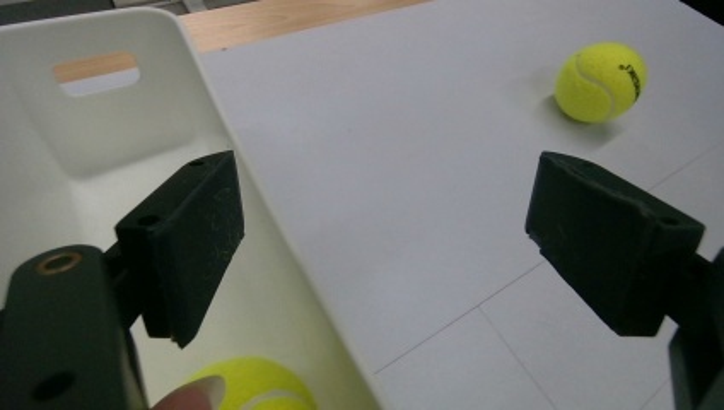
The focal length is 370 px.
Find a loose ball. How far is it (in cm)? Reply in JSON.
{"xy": [600, 81], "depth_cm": 29.6}
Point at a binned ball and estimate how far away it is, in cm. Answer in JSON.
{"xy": [256, 388], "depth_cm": 17.9}
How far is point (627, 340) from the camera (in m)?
0.227
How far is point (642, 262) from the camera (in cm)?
7.0
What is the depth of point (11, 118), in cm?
19.5
